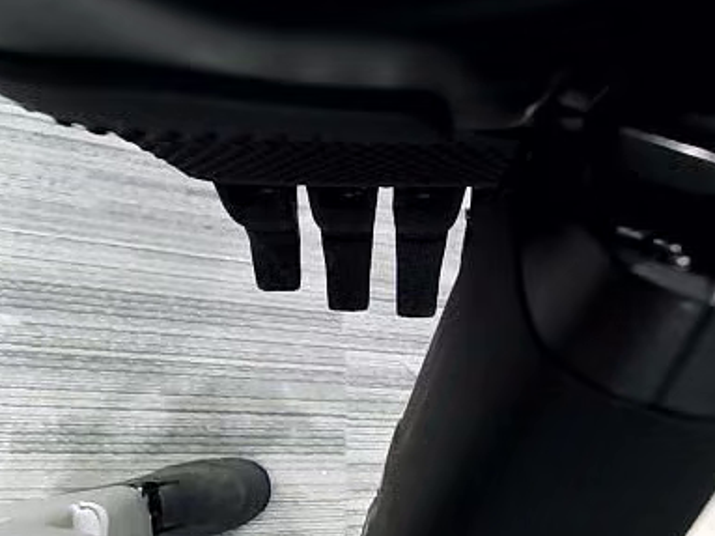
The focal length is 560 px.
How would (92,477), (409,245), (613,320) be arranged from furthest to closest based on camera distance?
(92,477)
(409,245)
(613,320)

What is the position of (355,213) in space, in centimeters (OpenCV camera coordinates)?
(0.0, -1.3, 13.9)

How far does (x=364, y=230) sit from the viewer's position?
0.151 metres

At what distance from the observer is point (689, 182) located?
5.6cm

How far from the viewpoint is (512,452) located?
2.29 inches

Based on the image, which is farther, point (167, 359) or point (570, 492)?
point (167, 359)

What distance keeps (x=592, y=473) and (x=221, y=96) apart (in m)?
0.052

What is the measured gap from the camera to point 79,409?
1.794ft

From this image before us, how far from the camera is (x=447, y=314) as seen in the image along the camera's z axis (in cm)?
7.0

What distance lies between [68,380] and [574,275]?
1.934ft

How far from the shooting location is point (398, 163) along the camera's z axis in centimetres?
7.6

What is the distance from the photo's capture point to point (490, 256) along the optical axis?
60 mm

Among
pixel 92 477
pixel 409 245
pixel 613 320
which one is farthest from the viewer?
pixel 92 477

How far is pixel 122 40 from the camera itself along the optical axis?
0.052m

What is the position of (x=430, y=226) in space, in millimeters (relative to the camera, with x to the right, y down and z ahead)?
(18, -10, 138)

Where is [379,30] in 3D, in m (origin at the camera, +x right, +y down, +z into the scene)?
(0.002, -0.021, 0.050)

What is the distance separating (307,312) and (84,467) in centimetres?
25.5

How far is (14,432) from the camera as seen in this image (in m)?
0.532

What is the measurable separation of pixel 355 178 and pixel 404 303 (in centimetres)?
10.4

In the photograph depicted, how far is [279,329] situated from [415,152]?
21.81 inches

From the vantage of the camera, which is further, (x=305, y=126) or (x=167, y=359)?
(x=167, y=359)

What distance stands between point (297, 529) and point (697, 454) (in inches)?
22.71

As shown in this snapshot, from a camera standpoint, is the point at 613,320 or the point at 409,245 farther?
the point at 409,245
